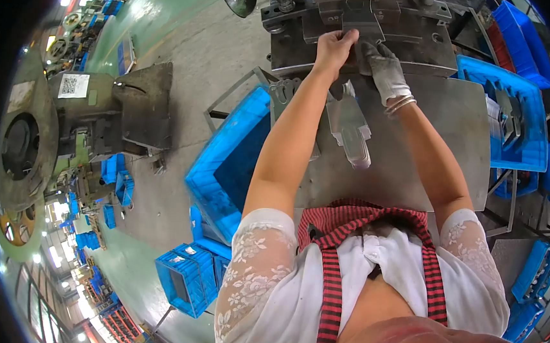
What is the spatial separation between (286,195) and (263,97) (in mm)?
414

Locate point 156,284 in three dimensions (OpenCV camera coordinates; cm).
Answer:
(-194.5, 172.7, 231.6)

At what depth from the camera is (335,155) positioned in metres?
0.473

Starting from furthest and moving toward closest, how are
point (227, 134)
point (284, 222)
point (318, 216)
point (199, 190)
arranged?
point (199, 190), point (227, 134), point (318, 216), point (284, 222)

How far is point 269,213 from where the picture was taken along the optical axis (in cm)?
24.0

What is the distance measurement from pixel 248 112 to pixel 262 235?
0.484m

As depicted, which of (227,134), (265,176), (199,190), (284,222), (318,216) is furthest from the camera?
(199,190)

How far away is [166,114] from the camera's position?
1.618 metres

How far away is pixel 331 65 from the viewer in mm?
266

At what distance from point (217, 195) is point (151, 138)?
4.062ft

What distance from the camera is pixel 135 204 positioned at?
2.162 metres

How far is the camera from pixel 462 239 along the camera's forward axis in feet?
0.514

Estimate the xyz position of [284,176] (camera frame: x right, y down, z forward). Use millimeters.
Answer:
(14, 7, 284)

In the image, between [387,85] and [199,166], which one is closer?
[387,85]

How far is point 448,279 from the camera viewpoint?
124mm

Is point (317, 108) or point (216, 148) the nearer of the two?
point (317, 108)

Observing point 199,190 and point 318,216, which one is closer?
point 318,216

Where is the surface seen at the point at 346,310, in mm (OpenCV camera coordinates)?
(68, 138, 150)

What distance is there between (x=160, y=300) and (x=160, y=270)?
2.389 metres

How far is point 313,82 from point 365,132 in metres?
0.186

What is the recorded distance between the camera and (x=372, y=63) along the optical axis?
0.832 feet

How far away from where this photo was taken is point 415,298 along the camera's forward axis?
0.131 metres

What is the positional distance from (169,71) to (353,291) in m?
2.191
